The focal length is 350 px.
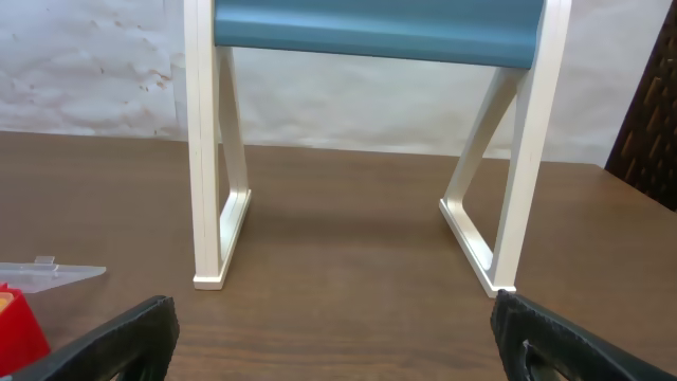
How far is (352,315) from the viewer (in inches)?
12.28

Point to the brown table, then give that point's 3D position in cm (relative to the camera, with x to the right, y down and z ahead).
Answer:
(339,212), at (0.3, 2.5, 45.5)

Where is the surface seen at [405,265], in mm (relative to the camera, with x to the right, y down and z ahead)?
(75, 78, 376)

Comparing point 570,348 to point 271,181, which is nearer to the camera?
point 570,348

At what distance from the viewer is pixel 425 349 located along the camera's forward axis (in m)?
0.287

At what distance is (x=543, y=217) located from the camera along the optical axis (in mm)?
480

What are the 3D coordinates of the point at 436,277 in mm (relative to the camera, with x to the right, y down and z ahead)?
(104, 88, 362)

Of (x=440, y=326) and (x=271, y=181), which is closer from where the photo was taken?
(x=440, y=326)

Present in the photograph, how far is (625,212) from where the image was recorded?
20.14 inches

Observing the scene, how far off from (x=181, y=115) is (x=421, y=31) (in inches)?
18.05

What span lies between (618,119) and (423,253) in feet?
1.735

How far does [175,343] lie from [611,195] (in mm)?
672

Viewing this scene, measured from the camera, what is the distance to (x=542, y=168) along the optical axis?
630mm

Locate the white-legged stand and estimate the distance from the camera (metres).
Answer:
(369, 30), 0.276 metres

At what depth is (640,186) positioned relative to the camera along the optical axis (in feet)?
2.355

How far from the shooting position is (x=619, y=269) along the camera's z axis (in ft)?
1.298

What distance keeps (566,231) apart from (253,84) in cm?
51.4

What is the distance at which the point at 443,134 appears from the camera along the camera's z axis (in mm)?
628

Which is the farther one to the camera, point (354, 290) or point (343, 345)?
point (354, 290)
